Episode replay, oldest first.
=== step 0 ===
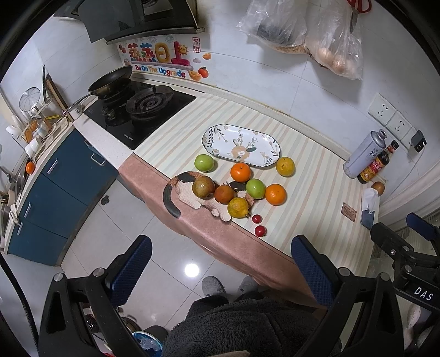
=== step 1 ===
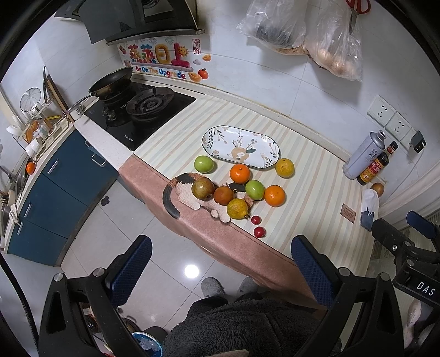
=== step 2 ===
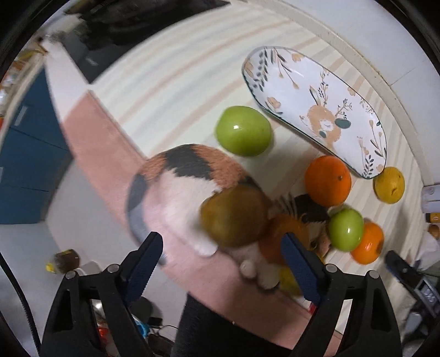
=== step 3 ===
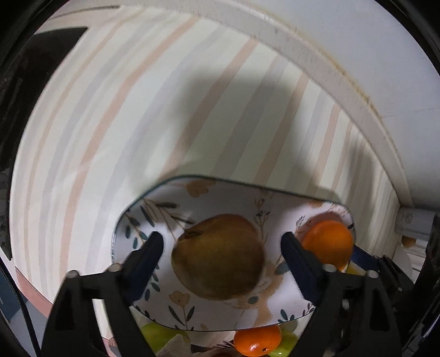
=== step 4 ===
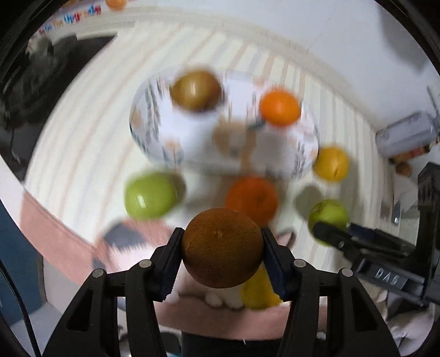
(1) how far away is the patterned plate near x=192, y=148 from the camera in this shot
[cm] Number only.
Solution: 21.3
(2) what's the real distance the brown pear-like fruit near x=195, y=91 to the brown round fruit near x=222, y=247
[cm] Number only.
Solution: 16.8
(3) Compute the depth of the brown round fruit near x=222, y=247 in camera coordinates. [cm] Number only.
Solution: 8.7
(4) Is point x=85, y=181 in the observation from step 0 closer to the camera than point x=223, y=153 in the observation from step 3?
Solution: No
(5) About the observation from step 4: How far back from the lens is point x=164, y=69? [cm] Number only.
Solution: 23.4
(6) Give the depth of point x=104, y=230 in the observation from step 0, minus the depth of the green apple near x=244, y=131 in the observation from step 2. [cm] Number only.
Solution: 105.5
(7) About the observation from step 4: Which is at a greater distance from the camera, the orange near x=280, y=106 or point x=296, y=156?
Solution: point x=296, y=156
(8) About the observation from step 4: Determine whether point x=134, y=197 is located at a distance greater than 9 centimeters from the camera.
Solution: Yes
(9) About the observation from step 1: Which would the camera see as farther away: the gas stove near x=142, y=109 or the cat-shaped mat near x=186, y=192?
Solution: gas stove
